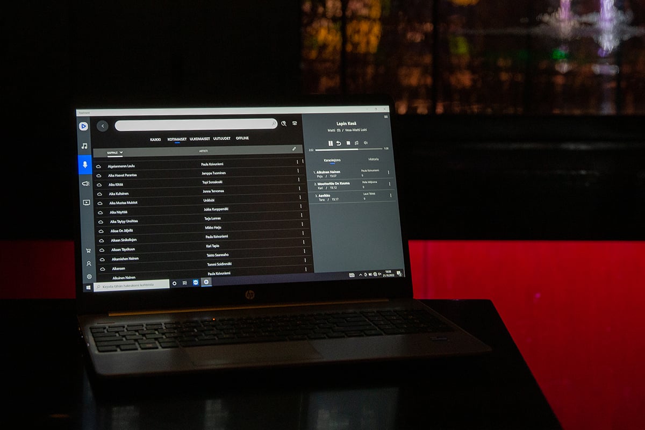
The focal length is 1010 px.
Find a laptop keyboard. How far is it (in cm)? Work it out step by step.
Location: (263, 330)
Endpoints: (95, 338), (446, 325)
Size in the image = √((446 − 95)² + (338 − 325)²) = 351 px
True size ≈ 33.2 cm
Depth = focal length × true size ÷ size in the image = 1010 × 33.2 ÷ 351 = 95.5 cm
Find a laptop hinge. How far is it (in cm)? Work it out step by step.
Location: (245, 306)
Endpoints: (107, 314), (388, 300)
Size in the image = √((388 − 107)² + (314 − 300)²) = 281 px
True size ≈ 29.0 cm
Depth = focal length × true size ÷ size in the image = 1010 × 29.0 ÷ 281 = 104.2 cm
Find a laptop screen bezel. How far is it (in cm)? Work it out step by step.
Location: (253, 291)
Endpoints: (78, 291), (400, 210)
Size in the image = √((400 − 78)² + (291 − 210)²) = 332 px
True size ≈ 34.6 cm
Depth = focal length × true size ÷ size in the image = 1010 × 34.6 ÷ 332 = 105.3 cm
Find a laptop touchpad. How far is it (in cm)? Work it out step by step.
Location: (252, 353)
Endpoints: (188, 356), (317, 352)
Size in the image = √((317 − 188)² + (356 − 352)²) = 129 px
True size ≈ 11.5 cm
Depth = focal length × true size ÷ size in the image = 1010 × 11.5 ÷ 129 = 90.0 cm
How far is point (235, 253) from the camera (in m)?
1.055
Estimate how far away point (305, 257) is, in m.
1.069
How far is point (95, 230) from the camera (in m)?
1.035
